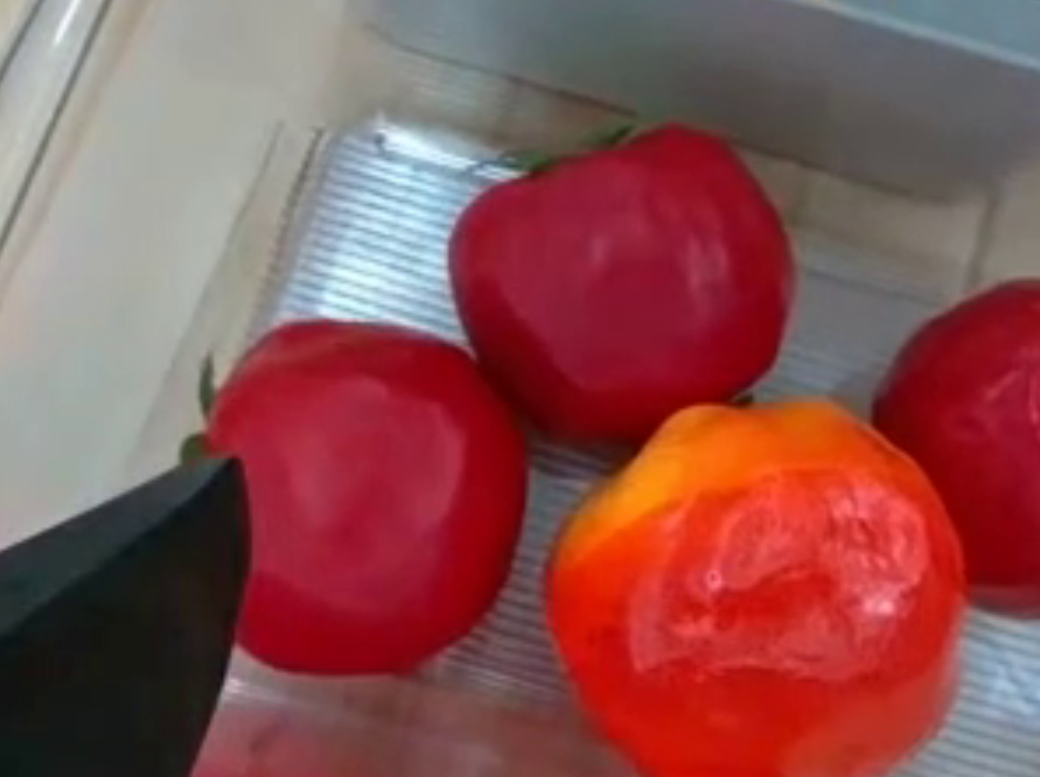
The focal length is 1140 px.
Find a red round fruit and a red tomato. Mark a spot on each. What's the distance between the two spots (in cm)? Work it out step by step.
Red round fruit: at (1031, 390), depth ≈ 20.8 cm
Red tomato: at (618, 250), depth ≈ 21.1 cm
Difference in the image plane ≈ 8.0 cm
Depth difference = 21.1 - 20.8 = 0.3 cm
Straight-line distance = sqrt(difference in the image plane^2 + depth difference^2) = sqrt(8.0^2 + 0.3^2) = 8.0 cm
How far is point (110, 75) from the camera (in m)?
0.281
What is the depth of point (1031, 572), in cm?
20.8
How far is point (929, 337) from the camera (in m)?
0.229
